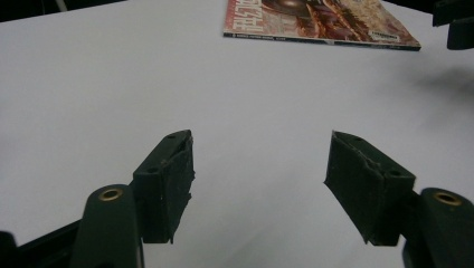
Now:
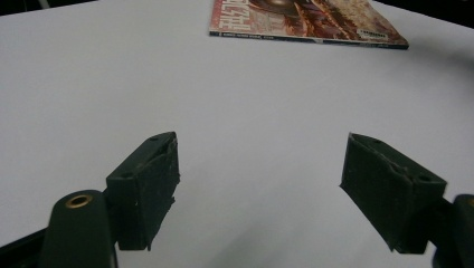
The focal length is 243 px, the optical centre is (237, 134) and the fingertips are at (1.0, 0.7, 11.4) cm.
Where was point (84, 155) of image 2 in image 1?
[105, 152]
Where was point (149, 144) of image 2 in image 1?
[168, 141]
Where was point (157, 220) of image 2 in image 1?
[177, 215]
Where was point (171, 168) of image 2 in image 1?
[188, 165]
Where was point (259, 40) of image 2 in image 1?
[272, 41]
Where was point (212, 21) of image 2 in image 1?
[226, 23]
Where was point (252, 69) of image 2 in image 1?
[264, 70]
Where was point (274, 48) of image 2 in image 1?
[285, 49]
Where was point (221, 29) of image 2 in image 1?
[235, 30]
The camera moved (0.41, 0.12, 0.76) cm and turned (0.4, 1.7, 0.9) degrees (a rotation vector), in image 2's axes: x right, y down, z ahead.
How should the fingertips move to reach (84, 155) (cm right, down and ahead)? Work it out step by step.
Match in image 1: (105, 152)
Lens distortion: small
Without the rotation = (105, 152) rotated by (-0.4, -1.7, -0.9) degrees = (96, 156)
Parallax in x = 96 − 84 = 12 px
Pixels from centre = 96 − 237 = -141 px
Depth = (focal length × move right − pixels from centre × move ahead) ÷ parallax = (243 × 0.41 − (-141) × 0.76) ÷ 12 = (99.63 − (-107.16)) ÷ 12 = 206.79 ÷ 12 = 17.2 cm
Right of the camera = (x − centre x) × depth ÷ focal length = (84 − 237) × 17.2 ÷ 243 = -10.8 cm
Down from the camera = (y − centre y) × depth ÷ focal length = (155 − 134) × 17.2 ÷ 243 = 1.5 cm
Offset = (right, down, depth) − fingertips = (-10.8, 1.5, 17.2) − (1.0, 0.7, 11.4) = (-11.8, 0.8, 5.8) cm
Between the fingers? no
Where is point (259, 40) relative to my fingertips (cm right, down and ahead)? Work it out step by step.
Match in image 1: (272, 41)
Lens distortion: small
Without the rotation = (272, 41) rotated by (-0.4, -1.7, -0.9) degrees = (263, 43)
Parallax in x = 263 − 259 = 4 px, too small to triangulate
Depth by eye ≈ 30.5 cm
Right of the camera = (x − centre x) × depth ÷ focal length = (259 − 237) × 30.5 ÷ 243 = 2.8 cm
Down from the camera = (y − centre y) × depth ÷ focal length = (40 − 134) × 30.5 ÷ 243 = -11.8 cm
Offset = (right, down, depth) − fingertips = (2.8, -11.8, 30.5) − (1.0, 0.7, 11.4) = (1.8, -12.5, 19.1) cm
Between the fingers? no
